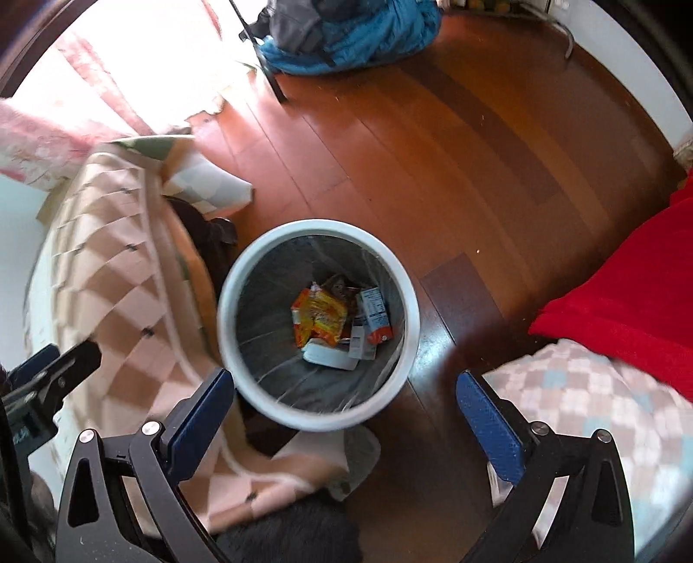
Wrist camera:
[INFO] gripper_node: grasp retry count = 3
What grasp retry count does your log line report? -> 3 retries
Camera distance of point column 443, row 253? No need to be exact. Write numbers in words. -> twenty-one inches
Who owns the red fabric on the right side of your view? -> I can't tell who owns the red fabric from the photo.
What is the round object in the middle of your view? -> A trash bin with a liner
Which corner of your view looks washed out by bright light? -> The top left corner is washed out by bright light.
